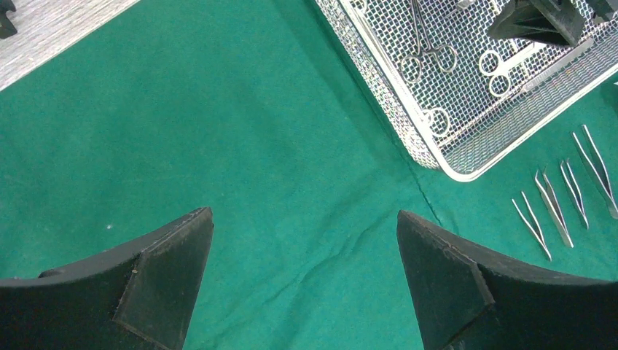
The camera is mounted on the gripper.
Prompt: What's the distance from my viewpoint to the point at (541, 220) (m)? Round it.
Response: Looks like 0.39m.

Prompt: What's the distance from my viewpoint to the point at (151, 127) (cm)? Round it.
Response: The depth is 29cm.

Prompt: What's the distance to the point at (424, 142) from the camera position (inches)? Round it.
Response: 11in, roughly.

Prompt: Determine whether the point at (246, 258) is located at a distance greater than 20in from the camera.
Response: no

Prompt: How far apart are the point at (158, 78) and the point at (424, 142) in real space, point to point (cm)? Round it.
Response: I get 25cm.

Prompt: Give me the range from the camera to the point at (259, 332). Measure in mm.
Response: 336mm, roughly.

